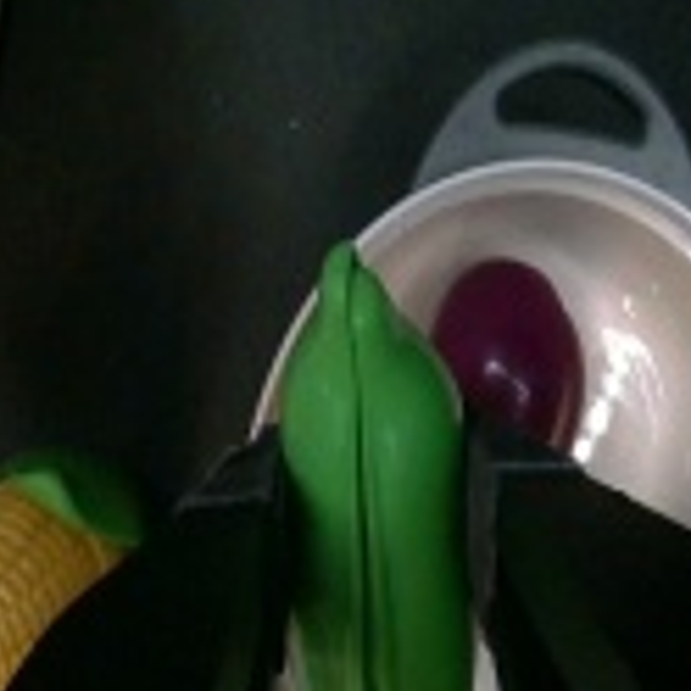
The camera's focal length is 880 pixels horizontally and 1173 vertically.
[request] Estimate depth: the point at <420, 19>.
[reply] 238 millimeters
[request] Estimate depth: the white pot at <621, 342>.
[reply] 235 millimeters
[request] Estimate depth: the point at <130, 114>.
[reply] 245 millimeters
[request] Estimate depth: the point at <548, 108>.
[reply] 236 millimeters
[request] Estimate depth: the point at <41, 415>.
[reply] 256 millimeters
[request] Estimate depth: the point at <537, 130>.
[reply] 236 millimeters
